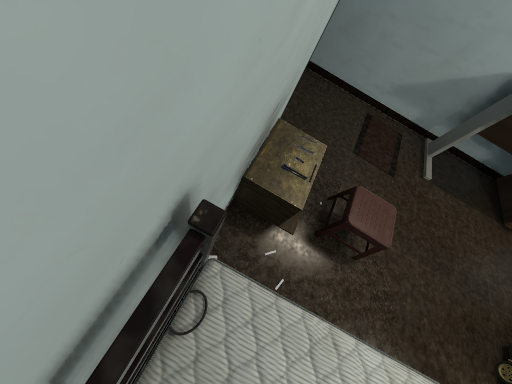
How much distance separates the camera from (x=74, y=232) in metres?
0.120

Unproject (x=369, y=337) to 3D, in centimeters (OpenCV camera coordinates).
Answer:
(65.2, 83.6, 115.9)

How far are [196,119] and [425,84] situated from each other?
7.761 feet

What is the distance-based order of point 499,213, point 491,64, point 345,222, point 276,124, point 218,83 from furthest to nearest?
point 499,213 > point 491,64 > point 276,124 > point 345,222 > point 218,83

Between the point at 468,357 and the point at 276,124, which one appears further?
the point at 468,357

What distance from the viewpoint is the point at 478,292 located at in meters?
1.486

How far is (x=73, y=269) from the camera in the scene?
0.138m

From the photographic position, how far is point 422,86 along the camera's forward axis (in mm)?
1784

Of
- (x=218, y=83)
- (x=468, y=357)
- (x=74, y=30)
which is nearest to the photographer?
(x=74, y=30)

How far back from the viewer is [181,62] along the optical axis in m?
0.128

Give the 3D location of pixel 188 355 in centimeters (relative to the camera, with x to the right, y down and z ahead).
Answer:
(-20.3, 49.2, 60.7)

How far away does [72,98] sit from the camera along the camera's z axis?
3.12 inches

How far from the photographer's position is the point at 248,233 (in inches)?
48.09

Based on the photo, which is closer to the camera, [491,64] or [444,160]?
[491,64]

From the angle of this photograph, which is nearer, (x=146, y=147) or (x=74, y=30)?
(x=74, y=30)

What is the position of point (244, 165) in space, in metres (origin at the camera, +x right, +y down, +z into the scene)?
(-0.051, -0.118, 0.896)

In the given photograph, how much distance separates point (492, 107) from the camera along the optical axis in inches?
61.65

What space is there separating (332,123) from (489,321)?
1839 millimetres

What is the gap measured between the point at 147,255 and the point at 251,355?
0.592 metres

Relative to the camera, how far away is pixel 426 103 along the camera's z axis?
1871mm

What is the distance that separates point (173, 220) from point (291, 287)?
41.20 inches

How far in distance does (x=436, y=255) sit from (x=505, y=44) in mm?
1553

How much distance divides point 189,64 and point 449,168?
107.07 inches
